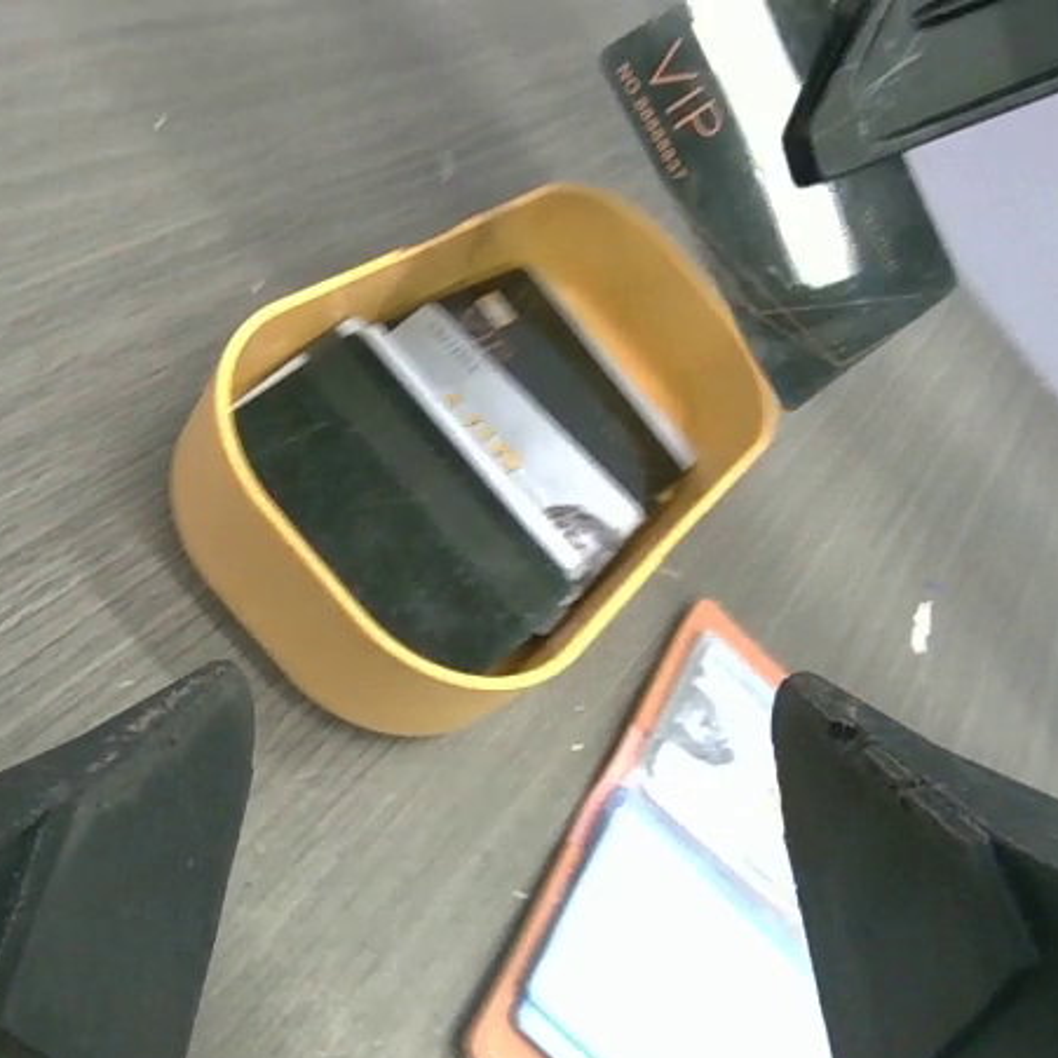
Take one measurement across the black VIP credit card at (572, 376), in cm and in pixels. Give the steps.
True span ≈ 8.5 cm
Edge pixels: (480, 284), (676, 480)
Apparent span = √((676 - 480)² + (480 - 284)²) = 277 px
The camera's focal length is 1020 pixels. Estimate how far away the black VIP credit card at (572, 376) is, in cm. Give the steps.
Distance from the camera = focal length · true span / apparent span = 1020 · 8.5 / 277 = 31.3 cm
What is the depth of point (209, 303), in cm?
26.7
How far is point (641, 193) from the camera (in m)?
0.421
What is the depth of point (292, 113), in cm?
32.0
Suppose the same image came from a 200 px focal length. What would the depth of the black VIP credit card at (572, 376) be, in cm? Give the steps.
Distance from the camera = focal length · true span / apparent span = 200 · 8.5 / 277 = 6.1 cm
